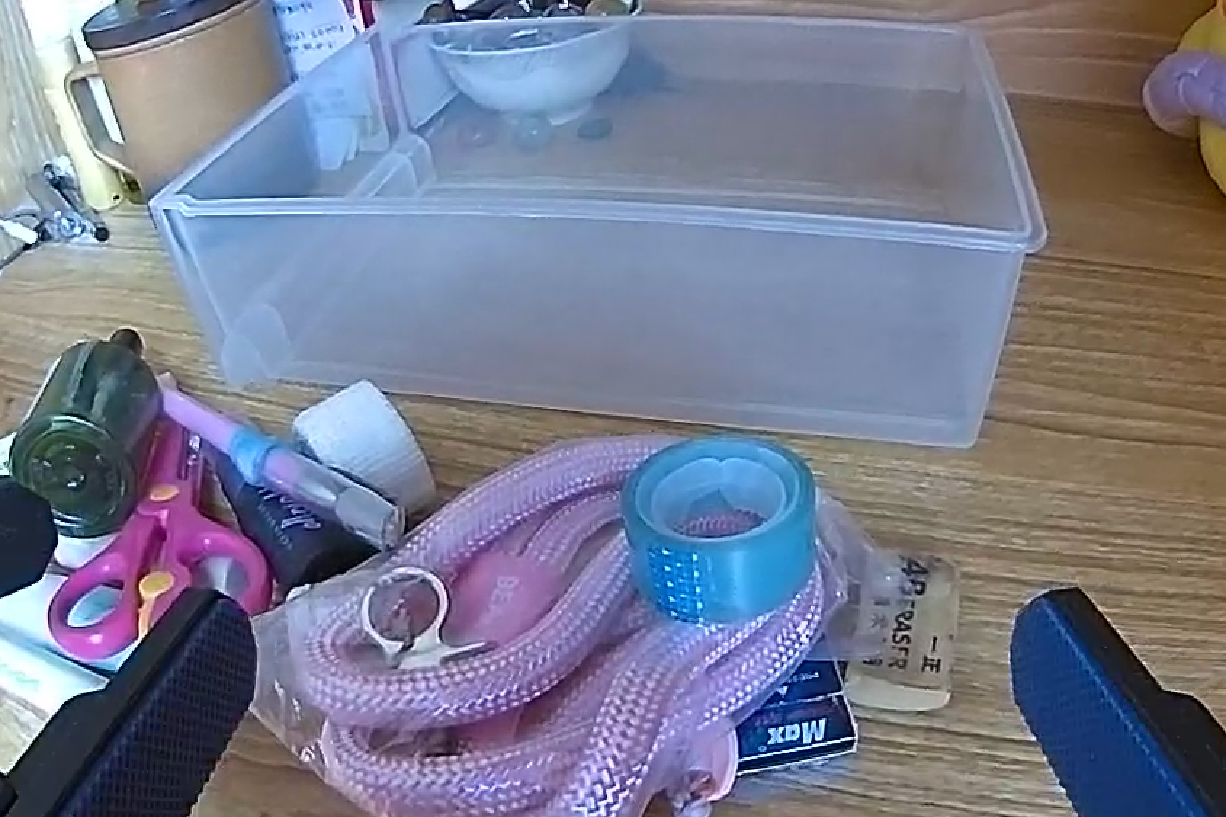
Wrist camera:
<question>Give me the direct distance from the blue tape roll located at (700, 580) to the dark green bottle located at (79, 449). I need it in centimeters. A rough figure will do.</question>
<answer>17 cm.</answer>
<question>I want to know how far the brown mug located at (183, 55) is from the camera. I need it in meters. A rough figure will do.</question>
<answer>0.33 m.</answer>
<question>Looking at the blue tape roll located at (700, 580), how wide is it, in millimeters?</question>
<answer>36 mm.</answer>
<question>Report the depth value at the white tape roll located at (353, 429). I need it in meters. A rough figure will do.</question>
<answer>0.22 m.</answer>
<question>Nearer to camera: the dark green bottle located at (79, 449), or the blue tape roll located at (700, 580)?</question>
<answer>The blue tape roll.</answer>
